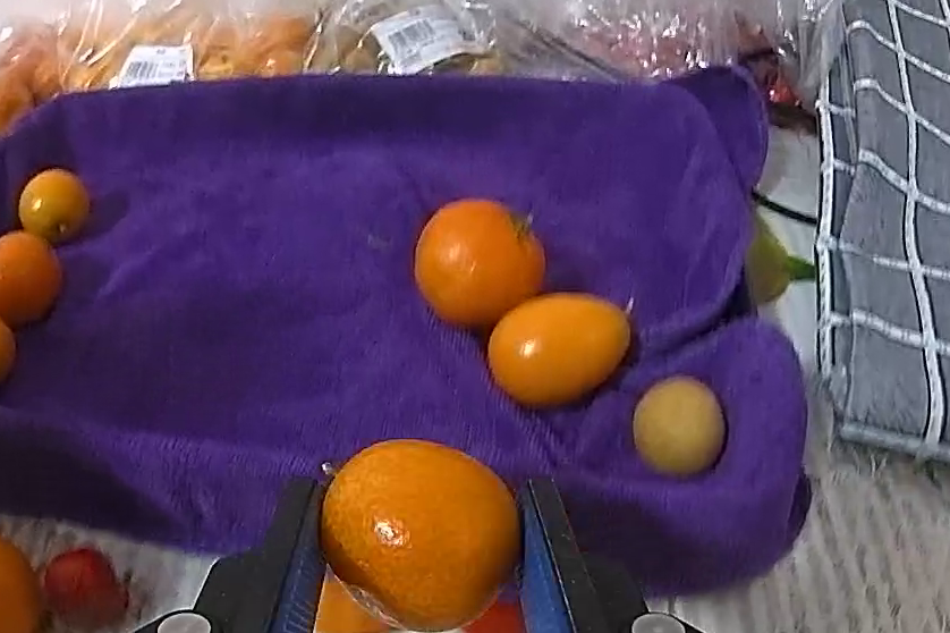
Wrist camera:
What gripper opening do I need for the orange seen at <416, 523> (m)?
About 0.032 m
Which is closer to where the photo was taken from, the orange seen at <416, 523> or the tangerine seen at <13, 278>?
The orange
